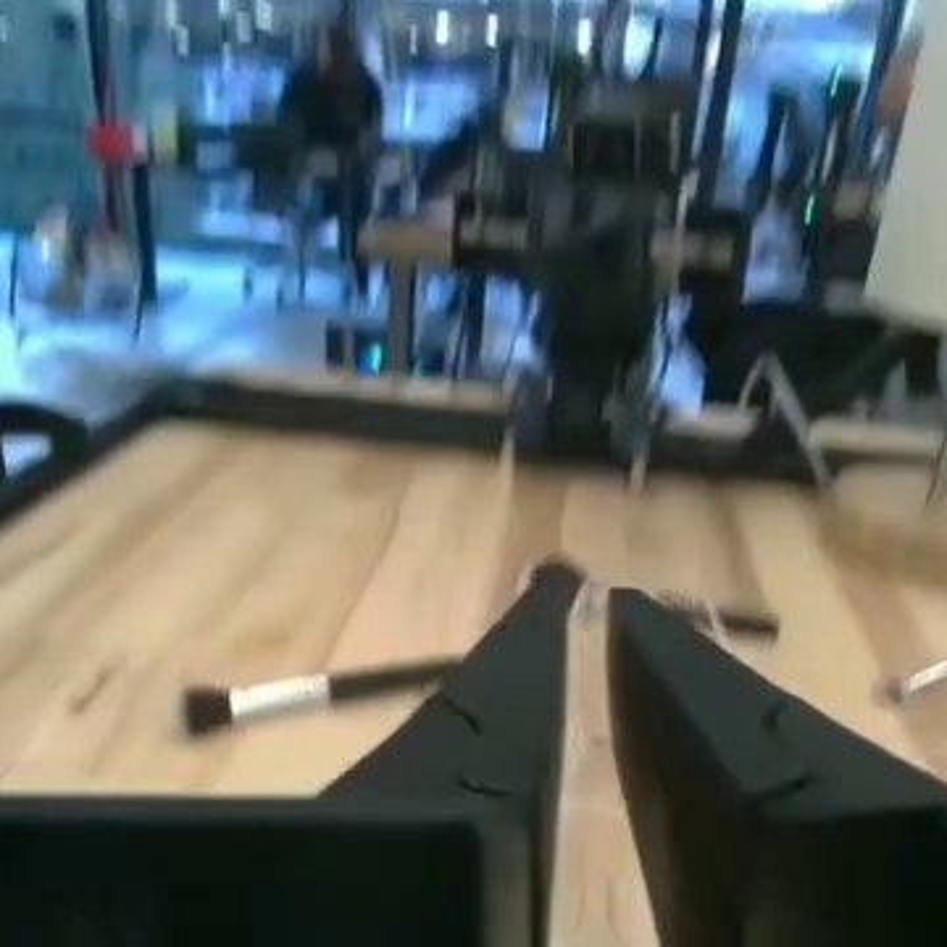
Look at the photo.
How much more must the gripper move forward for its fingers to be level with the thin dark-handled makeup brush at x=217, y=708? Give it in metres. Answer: 0.239
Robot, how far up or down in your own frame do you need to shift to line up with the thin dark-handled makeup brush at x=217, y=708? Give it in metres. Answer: down: 0.179
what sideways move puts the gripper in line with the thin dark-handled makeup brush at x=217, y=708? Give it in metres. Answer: left: 0.148
